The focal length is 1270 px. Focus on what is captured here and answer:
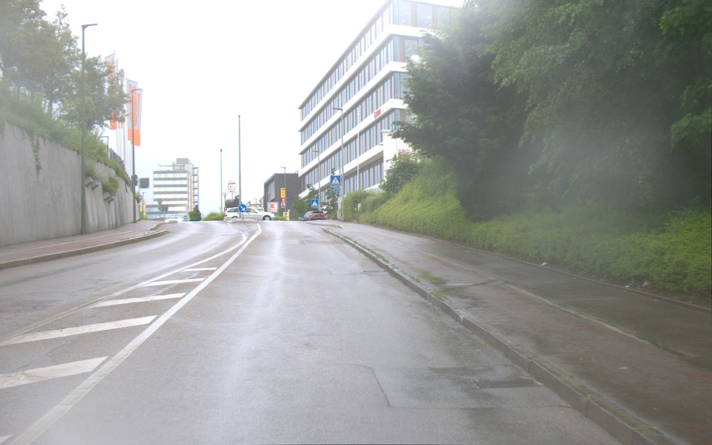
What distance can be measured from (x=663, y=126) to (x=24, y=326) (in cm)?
1529

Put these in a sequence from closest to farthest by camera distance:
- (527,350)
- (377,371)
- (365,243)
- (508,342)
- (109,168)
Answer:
(377,371), (527,350), (508,342), (365,243), (109,168)

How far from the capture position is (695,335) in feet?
42.6

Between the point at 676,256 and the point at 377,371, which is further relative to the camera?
the point at 676,256

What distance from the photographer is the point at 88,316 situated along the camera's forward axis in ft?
53.4

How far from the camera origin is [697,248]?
689 inches

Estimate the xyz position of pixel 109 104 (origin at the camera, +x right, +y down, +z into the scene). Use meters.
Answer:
(-13.12, -6.08, 68.26)

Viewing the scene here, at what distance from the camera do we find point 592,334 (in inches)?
518

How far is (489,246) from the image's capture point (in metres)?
34.4

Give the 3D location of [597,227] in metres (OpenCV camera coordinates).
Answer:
(4.60, 0.19, 23.94)

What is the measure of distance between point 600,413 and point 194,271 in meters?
17.7

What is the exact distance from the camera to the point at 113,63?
68.9 metres

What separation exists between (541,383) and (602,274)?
11061 mm

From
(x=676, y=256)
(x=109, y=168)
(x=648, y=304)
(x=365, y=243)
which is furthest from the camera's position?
(x=109, y=168)

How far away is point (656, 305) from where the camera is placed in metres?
16.4

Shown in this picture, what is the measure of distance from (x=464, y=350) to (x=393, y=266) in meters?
16.2

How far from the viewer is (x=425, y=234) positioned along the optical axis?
4879cm

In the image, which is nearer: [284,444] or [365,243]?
[284,444]

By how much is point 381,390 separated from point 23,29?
121 ft

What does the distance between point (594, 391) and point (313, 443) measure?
2.69 m

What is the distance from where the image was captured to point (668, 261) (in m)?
18.1

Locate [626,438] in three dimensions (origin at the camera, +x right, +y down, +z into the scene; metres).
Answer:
(1.74, 1.40, 8.09)

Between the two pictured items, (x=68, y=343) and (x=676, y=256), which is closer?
(x=68, y=343)
